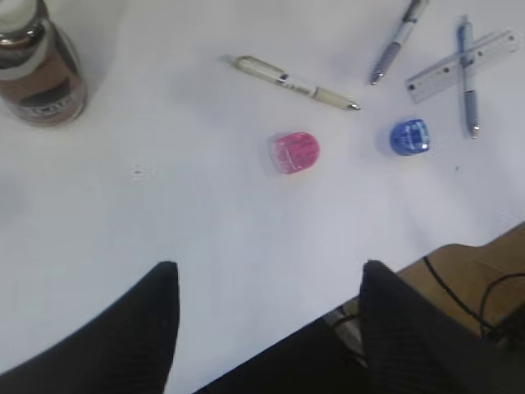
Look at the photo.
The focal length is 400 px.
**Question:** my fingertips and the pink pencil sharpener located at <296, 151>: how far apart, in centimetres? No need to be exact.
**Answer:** ~27 centimetres.

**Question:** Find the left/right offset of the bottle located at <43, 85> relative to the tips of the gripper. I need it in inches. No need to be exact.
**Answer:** Left: 5 inches.

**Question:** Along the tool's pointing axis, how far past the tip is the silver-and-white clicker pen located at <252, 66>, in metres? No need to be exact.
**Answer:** ~0.30 metres.

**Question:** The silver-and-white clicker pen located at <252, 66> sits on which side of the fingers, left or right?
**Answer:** Left.

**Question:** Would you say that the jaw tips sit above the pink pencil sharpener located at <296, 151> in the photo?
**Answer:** No.

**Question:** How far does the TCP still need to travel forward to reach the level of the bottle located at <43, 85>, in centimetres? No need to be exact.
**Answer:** ~15 centimetres.

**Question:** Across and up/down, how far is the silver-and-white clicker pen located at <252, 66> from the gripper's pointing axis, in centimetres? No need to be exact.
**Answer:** Left: 1 centimetre, then up: 4 centimetres.

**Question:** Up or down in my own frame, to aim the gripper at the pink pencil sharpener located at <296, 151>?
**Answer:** It's down in the gripper's frame.

